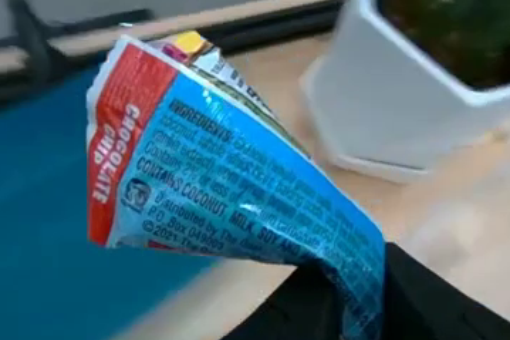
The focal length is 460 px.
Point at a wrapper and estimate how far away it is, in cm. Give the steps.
Location: (210, 187)
Endpoints: (86, 95), (381, 307)
Size in the image = sqrt((381 - 86)^2 + (307 - 95)^2) = 363 px
Physical size: about 6.7 cm
Depth = focal length * physical size / size in the image = 460 * 6.7 / 363 = 8.5 cm
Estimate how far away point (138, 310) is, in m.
0.28
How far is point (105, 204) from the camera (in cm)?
8.2
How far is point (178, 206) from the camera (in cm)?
7.9
